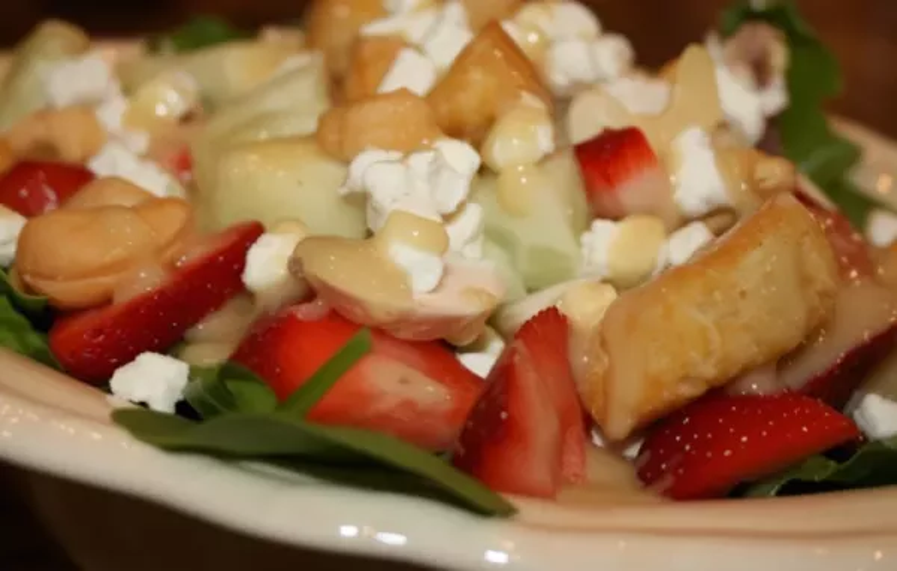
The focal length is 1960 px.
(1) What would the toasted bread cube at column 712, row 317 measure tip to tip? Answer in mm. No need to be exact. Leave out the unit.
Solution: 42
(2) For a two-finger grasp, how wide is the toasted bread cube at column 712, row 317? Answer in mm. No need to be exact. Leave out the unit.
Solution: 18
